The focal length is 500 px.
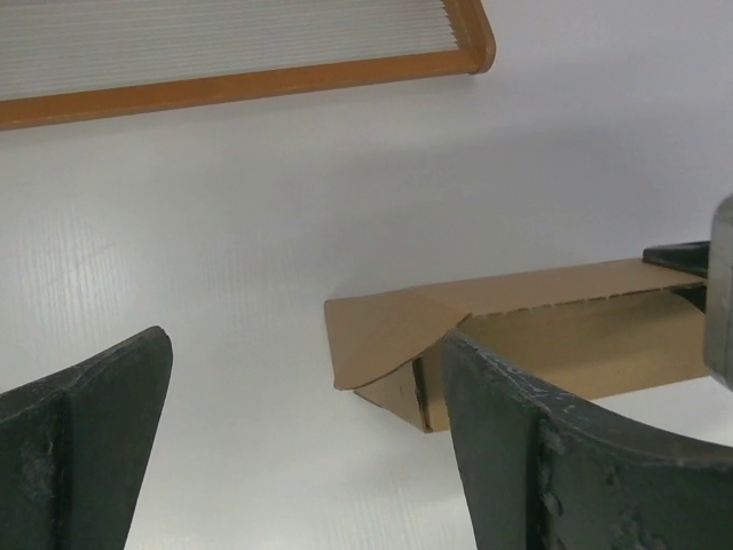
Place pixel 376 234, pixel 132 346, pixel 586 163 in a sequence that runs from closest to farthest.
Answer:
pixel 132 346
pixel 376 234
pixel 586 163

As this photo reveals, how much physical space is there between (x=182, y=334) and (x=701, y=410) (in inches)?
17.82

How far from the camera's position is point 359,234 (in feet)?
1.381

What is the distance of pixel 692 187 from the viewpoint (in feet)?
1.715

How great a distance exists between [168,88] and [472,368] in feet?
1.220

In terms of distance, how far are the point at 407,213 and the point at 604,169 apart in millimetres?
212

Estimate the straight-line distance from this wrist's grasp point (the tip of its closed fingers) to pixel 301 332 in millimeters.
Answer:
244

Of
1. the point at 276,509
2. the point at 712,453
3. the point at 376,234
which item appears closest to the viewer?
the point at 712,453

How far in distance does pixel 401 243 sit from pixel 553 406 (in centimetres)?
34.2

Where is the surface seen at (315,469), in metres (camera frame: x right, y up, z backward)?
(-0.038, -0.145, -0.366)

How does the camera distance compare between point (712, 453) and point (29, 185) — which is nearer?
point (712, 453)

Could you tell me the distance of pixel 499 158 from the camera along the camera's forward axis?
0.475 metres

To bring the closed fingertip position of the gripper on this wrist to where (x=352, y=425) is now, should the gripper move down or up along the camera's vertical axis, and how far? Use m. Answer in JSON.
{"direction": "down", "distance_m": 0.098}

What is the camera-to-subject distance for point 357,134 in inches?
17.48

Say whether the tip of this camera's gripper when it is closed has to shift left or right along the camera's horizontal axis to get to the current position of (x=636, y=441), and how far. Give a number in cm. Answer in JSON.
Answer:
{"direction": "right", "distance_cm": 5.6}

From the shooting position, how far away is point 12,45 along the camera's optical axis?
0.383m

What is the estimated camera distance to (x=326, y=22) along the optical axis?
46.0 centimetres

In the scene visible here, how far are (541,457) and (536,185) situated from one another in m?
0.431

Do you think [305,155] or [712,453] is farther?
[305,155]

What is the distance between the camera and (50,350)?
0.339 metres

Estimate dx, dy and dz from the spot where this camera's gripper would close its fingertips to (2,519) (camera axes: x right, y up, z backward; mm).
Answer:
(-34, -17, 81)

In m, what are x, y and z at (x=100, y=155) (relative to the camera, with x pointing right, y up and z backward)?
(-0.216, 0.097, -0.382)

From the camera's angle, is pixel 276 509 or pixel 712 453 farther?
pixel 276 509

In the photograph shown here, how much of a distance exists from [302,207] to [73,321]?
19.8 cm

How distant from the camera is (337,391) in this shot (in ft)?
1.261

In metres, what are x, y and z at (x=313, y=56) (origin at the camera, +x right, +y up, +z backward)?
(-0.049, 0.199, -0.447)

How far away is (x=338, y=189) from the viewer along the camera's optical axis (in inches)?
16.79
